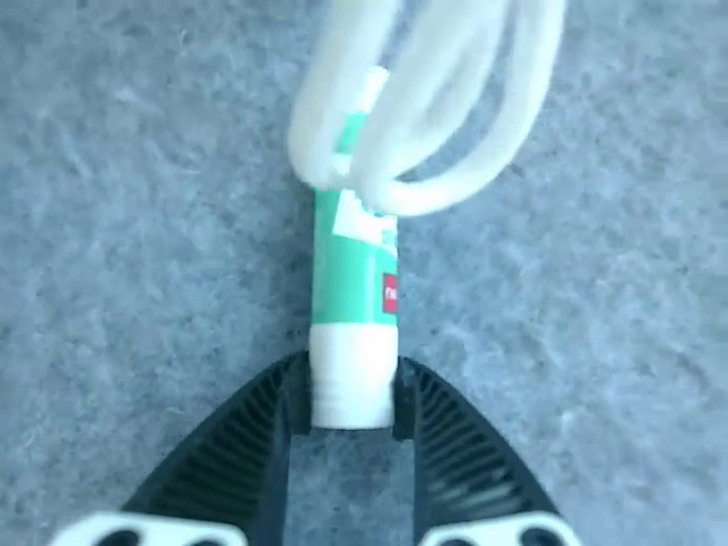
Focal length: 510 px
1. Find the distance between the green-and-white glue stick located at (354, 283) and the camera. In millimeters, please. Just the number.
110
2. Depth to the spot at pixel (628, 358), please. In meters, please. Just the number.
0.126
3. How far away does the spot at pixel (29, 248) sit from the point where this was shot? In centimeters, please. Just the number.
13.1
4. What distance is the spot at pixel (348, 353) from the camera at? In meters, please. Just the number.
0.108
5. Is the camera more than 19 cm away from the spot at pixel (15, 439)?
no
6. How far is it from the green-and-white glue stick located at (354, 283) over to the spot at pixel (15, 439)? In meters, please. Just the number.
0.091
